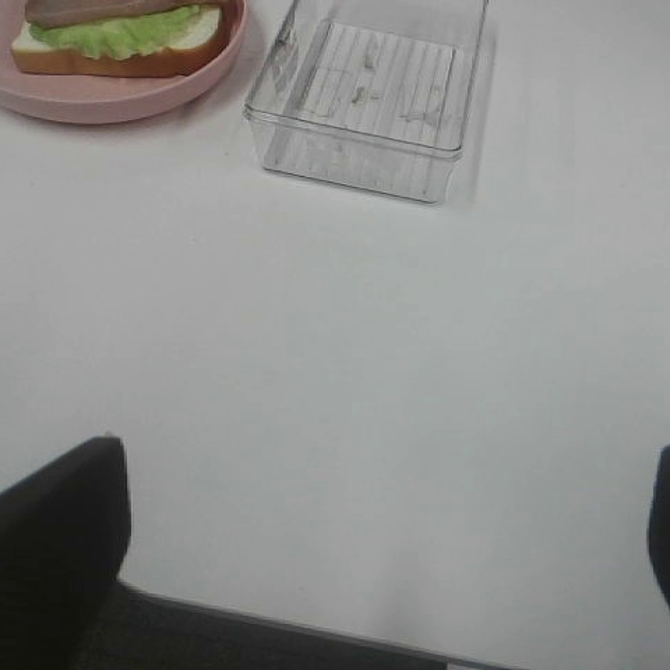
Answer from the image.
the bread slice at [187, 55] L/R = Left.
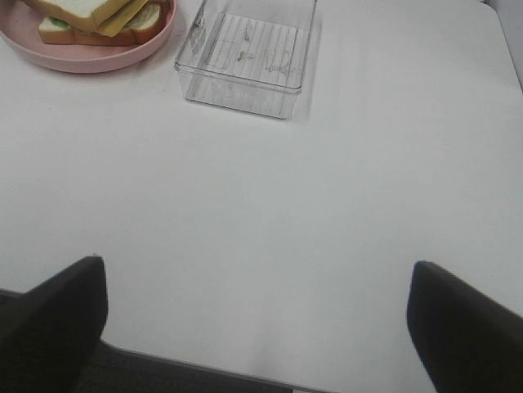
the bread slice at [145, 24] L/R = Left.
